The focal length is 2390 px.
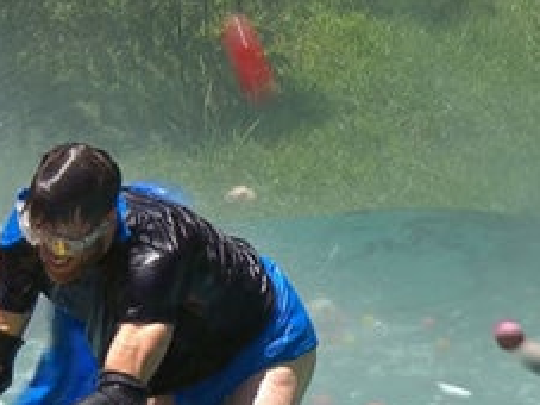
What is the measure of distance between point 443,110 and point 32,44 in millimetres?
5870

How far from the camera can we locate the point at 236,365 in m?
8.67

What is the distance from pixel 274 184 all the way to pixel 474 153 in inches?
98.5

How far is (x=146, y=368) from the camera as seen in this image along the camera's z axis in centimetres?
784

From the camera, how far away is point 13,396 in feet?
28.9

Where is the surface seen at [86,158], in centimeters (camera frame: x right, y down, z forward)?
(-59, -14, 777)

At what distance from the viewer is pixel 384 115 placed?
30.1 m

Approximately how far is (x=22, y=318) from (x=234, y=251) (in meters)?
0.80

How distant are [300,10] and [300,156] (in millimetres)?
2625

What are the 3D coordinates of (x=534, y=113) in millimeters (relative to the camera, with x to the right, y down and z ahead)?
(3148, -1062, 28572)

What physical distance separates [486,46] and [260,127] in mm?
3066

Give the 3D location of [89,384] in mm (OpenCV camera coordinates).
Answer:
(-663, 668, 8766)

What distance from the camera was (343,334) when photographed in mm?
19801

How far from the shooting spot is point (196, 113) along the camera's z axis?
103 feet

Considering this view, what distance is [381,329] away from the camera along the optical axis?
20.0m

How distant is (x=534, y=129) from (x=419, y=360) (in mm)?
10285

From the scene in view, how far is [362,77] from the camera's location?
30.7 meters

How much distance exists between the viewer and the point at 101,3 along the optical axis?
32177 mm
